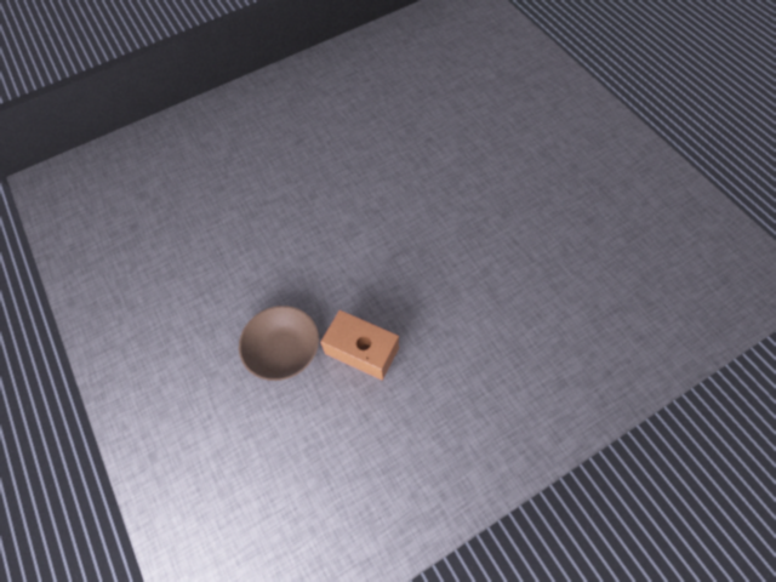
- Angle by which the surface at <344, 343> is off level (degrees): 1 deg
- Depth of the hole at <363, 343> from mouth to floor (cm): 3 cm
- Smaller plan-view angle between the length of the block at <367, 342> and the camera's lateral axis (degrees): 26 deg
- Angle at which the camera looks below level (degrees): 63 deg
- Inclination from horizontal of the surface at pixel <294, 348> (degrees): 0 deg
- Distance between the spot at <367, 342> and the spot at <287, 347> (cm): 13 cm
